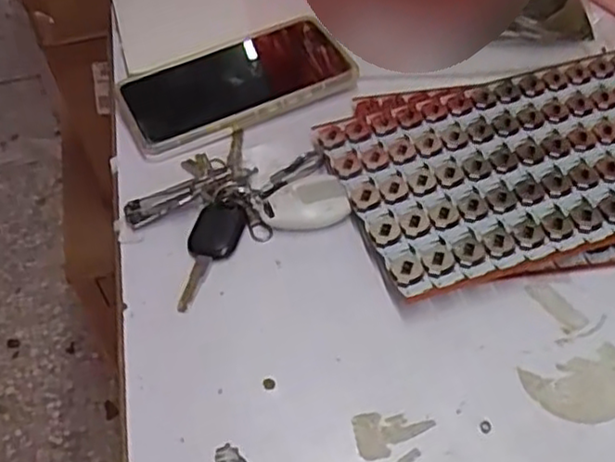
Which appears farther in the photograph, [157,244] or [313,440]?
[157,244]

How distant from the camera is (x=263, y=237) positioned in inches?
16.35

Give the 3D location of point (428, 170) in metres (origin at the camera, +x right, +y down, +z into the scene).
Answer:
(0.073, -0.037, 0.421)

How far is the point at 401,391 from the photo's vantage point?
0.34 m

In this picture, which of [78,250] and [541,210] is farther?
[78,250]

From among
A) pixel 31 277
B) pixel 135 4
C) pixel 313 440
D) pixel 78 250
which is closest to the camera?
pixel 313 440

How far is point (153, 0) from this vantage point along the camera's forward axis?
2.073ft

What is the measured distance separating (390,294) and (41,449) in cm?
98.0

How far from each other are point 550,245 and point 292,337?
148 millimetres

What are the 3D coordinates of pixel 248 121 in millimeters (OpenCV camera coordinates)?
(-41, -75, 480)

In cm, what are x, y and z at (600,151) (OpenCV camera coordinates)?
(17.9, -4.8, 42.5)

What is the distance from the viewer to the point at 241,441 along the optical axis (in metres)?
0.33

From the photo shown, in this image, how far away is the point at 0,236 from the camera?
1522mm

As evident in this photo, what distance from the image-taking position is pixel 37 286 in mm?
1408

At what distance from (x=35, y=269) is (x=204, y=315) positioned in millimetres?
1167

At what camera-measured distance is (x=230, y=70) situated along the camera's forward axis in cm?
49.9

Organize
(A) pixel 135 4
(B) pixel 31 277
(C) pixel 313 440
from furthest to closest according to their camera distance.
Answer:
(B) pixel 31 277
(A) pixel 135 4
(C) pixel 313 440

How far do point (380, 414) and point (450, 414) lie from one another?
0.109 feet

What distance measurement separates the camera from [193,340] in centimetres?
37.0

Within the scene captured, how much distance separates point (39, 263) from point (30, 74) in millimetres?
645

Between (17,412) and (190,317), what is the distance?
38.71 inches

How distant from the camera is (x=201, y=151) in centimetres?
47.1

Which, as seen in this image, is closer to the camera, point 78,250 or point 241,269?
point 241,269
